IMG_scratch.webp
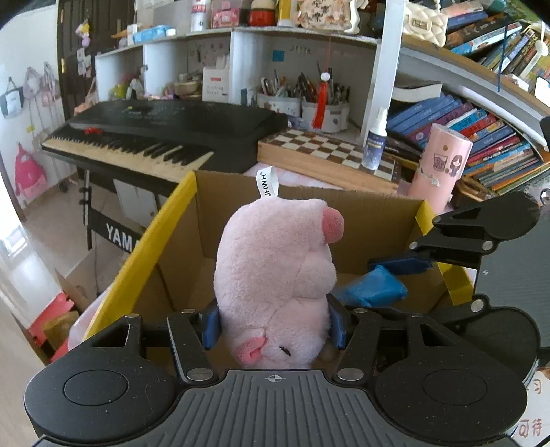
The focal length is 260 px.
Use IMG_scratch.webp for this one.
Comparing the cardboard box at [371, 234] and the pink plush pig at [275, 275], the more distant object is the cardboard box.
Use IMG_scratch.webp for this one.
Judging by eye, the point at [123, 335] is 7.7 centimetres from the camera.
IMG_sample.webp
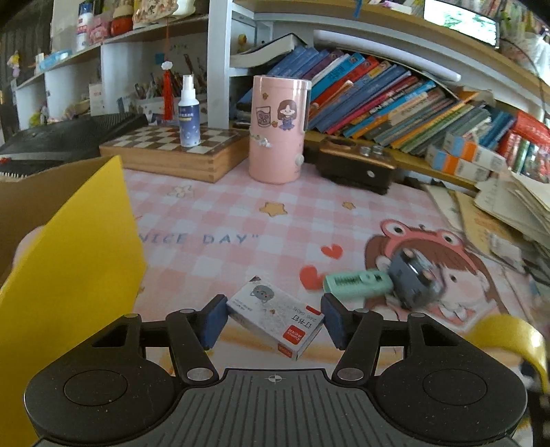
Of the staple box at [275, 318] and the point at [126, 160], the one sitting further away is the point at [126, 160].
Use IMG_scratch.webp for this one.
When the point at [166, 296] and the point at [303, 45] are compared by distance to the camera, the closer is the point at [166, 296].
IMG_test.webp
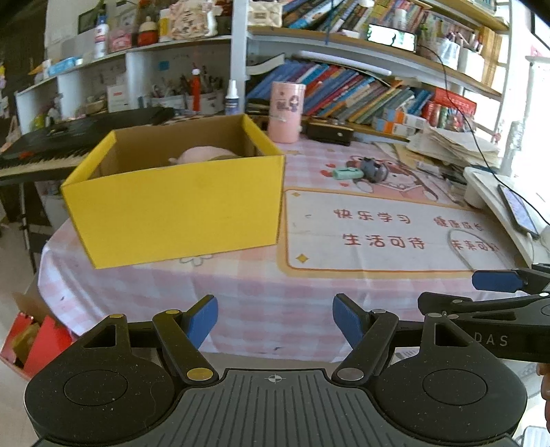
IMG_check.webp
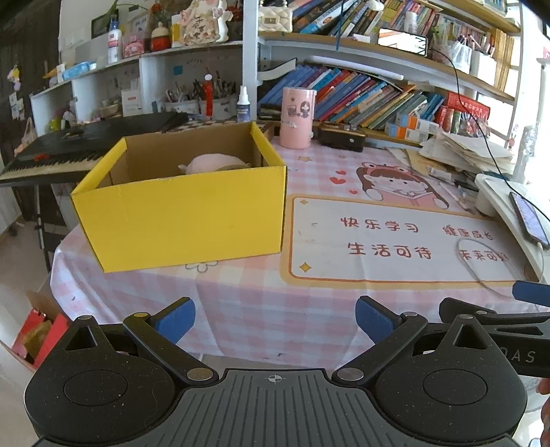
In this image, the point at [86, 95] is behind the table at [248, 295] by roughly 49.2 centimetres.
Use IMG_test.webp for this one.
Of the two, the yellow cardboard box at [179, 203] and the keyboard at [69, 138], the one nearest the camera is the yellow cardboard box.
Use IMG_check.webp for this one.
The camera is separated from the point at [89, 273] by 31.8 centimetres.
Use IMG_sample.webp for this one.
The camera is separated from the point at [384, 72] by 40.0 centimetres.
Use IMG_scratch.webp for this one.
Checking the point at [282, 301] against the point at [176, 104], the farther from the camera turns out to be the point at [176, 104].
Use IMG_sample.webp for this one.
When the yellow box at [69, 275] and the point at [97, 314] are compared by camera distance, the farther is the point at [97, 314].
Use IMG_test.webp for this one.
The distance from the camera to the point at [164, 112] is 69.2 centimetres.
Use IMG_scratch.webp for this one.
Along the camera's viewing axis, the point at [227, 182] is 23.4 centimetres out.
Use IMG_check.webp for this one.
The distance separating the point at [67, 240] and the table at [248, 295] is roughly 32.0 centimetres.
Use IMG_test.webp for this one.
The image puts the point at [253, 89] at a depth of 72.8 centimetres.
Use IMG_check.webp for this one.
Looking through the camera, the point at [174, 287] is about 29.4 centimetres away.
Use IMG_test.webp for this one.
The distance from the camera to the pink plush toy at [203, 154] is 36.5 centimetres.
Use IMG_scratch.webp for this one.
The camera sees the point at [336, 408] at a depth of 4.8 centimetres.
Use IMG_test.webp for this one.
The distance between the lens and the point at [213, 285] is 28.1 centimetres.
